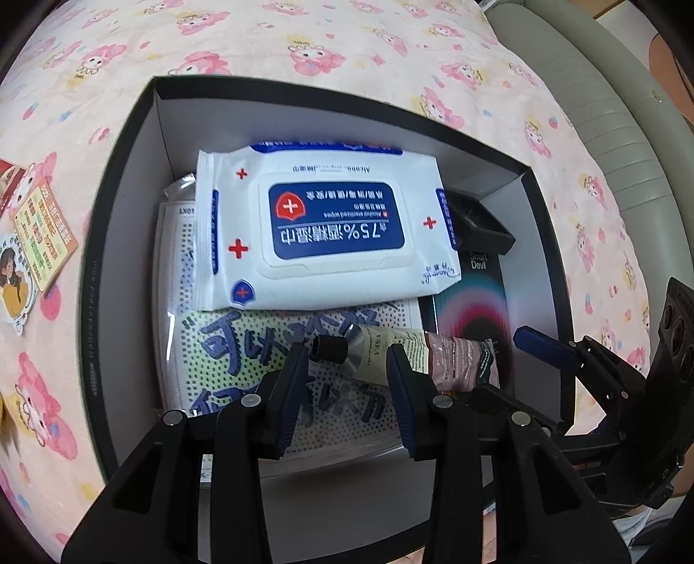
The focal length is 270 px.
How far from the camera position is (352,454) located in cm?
14.0

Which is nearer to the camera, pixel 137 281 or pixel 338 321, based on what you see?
pixel 137 281

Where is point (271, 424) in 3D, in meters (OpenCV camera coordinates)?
(-0.022, 0.042, 0.070)

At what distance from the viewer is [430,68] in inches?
13.06

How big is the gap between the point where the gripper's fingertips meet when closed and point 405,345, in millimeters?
37

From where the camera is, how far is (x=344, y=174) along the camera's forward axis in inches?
5.83

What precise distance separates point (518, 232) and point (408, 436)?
219 millimetres

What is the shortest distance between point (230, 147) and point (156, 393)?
150 millimetres

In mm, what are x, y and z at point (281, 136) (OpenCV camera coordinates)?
(-38, -87, 138)

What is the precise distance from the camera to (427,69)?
325mm

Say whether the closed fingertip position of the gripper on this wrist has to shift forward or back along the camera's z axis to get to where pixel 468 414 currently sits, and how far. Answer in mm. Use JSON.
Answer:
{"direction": "back", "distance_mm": 63}

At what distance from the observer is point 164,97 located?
0.088 m

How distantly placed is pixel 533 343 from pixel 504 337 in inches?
2.27

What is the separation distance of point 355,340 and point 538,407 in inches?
7.78

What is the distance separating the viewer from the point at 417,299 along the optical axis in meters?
0.179

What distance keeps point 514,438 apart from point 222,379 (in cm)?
13.4

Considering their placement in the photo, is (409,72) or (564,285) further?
(409,72)

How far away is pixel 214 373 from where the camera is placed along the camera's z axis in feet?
0.410

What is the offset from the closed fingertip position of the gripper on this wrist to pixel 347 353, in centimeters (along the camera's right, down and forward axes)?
(0.1, 0.2, 0.5)

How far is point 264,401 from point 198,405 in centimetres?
7.2

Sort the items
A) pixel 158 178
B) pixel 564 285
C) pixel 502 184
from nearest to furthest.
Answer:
pixel 158 178, pixel 564 285, pixel 502 184

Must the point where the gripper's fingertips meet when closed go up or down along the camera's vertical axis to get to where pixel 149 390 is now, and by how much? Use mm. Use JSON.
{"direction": "down", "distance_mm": 22}

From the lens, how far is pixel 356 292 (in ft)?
0.466

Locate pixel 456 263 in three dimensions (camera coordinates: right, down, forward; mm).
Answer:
(69, -12, 156)

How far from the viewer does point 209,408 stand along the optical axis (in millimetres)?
119

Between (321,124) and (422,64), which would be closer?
(321,124)

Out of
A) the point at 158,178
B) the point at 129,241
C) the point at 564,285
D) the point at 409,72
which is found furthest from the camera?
the point at 409,72
